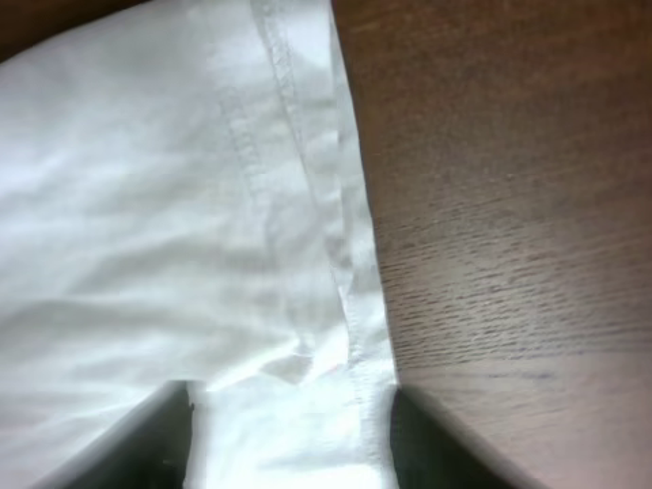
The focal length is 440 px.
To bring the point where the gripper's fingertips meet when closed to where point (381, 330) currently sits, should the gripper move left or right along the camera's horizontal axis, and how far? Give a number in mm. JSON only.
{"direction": "right", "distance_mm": 32}

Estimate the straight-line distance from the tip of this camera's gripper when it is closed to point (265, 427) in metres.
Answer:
0.135

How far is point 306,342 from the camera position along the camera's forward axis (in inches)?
7.73

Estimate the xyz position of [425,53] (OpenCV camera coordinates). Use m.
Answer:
(0.033, -0.064, 0.150)

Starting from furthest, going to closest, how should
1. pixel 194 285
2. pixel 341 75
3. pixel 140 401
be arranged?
1. pixel 140 401
2. pixel 194 285
3. pixel 341 75

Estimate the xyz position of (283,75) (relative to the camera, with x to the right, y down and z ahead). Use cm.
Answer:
(-1.5, -5.7, 14.8)

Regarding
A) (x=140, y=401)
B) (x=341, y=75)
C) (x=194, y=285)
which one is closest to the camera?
(x=341, y=75)

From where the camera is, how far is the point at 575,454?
0.244 m

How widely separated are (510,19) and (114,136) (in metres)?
0.140

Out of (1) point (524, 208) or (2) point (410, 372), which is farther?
(2) point (410, 372)

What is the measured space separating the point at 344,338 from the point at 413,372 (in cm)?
3.9

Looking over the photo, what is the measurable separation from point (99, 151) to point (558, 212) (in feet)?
0.579

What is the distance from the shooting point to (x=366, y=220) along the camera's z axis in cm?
17.4

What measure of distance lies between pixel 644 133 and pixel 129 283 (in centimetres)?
20.6

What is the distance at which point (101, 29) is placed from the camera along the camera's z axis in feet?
0.446

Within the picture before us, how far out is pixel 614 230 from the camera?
0.187 m

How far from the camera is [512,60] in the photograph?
0.507ft

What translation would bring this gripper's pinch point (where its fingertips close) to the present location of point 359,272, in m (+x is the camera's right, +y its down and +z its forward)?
(0.021, -0.023, 0.089)

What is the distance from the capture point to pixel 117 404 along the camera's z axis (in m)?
0.202

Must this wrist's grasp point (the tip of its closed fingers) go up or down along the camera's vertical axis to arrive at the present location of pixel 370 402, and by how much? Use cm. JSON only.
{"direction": "down", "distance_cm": 4.2}

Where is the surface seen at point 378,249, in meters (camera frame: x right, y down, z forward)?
(0.021, 0.002, 0.180)

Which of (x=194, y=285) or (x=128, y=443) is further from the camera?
(x=194, y=285)

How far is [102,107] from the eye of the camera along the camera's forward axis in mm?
146

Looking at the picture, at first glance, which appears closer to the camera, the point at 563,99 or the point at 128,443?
the point at 128,443

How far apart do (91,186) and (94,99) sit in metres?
0.032

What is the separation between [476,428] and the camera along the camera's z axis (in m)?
0.229

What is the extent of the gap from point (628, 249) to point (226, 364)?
178 millimetres
